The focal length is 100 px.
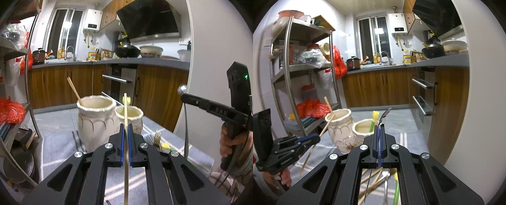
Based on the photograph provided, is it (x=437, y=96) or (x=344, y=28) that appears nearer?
(x=437, y=96)

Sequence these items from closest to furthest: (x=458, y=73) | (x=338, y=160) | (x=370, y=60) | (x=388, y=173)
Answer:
1. (x=338, y=160)
2. (x=388, y=173)
3. (x=458, y=73)
4. (x=370, y=60)

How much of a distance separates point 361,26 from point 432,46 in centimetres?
198.2

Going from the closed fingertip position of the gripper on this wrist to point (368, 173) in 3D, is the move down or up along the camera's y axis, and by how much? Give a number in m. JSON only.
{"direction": "down", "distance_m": 0.145}

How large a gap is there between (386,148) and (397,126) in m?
1.26

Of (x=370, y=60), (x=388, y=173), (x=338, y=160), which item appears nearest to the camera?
(x=338, y=160)

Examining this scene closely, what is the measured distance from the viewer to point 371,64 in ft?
6.87

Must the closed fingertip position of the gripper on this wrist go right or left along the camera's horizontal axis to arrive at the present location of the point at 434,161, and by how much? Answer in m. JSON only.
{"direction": "right", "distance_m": 0.040}

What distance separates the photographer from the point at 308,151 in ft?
0.88

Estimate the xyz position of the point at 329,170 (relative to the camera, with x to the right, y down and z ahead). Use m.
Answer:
(-0.036, 0.047, 0.050)

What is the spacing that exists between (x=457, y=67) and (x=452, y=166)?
35.6 cm

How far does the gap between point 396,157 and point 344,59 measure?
212.3 cm

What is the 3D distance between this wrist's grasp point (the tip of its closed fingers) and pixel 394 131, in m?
1.11

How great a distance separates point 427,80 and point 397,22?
175.3 centimetres

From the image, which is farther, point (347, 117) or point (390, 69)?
point (390, 69)

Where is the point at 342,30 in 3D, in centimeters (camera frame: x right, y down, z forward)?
(-80.5, -160.1, 153.7)

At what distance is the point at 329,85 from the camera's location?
1145 mm

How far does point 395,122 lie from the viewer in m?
1.37

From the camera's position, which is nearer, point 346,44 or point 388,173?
point 388,173

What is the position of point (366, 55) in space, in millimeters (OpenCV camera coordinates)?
(-322, -1175, 2116)

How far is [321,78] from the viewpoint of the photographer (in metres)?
0.96

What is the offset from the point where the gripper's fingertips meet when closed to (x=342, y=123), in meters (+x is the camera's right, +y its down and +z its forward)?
(-0.100, 0.015, 0.111)

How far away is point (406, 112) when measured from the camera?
1625 mm

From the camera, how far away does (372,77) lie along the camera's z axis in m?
1.61

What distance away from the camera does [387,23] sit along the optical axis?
69.26 inches

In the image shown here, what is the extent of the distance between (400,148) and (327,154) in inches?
12.11

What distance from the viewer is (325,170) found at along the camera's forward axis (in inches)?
2.09
